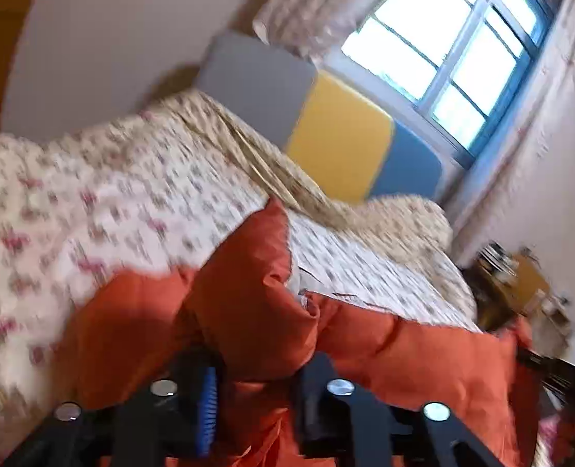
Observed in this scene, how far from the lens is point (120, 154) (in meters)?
0.572

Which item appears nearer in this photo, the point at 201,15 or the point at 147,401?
the point at 147,401

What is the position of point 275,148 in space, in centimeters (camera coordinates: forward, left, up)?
(102.9, 3.6, 28.3)

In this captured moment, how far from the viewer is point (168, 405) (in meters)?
0.064

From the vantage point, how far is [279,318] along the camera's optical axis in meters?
0.083

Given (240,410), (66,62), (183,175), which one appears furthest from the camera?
(66,62)

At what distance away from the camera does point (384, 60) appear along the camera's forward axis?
1.465 m

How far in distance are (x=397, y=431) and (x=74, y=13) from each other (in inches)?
63.55

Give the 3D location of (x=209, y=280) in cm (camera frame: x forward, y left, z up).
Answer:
(9.8, 2.4, -1.5)

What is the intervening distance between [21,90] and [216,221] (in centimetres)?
143.3

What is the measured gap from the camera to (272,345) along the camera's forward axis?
8.3cm

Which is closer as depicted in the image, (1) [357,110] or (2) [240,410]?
(2) [240,410]

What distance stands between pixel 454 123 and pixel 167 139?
1.715 metres

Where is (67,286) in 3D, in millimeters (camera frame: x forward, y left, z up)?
(235, 197, -47)

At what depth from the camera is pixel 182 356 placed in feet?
0.277

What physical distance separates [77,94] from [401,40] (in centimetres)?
163.3

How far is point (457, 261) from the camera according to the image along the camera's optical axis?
156.8cm

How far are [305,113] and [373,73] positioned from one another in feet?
1.985

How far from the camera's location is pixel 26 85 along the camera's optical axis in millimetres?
1001

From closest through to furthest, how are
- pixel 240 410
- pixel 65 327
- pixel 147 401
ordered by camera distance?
pixel 147 401, pixel 240 410, pixel 65 327

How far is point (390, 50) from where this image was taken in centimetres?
143.7

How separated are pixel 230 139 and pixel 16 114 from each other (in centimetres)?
117.1
